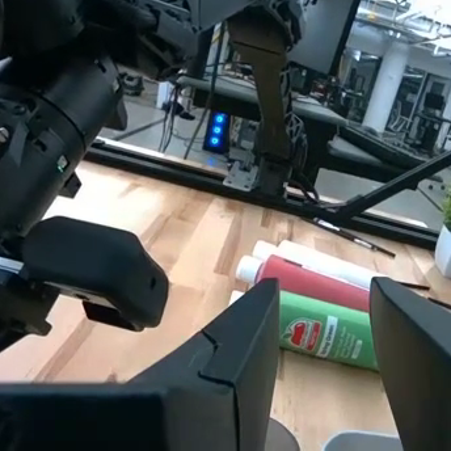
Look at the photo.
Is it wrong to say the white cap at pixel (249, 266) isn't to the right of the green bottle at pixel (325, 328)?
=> no
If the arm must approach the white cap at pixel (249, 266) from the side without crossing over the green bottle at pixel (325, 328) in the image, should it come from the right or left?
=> left
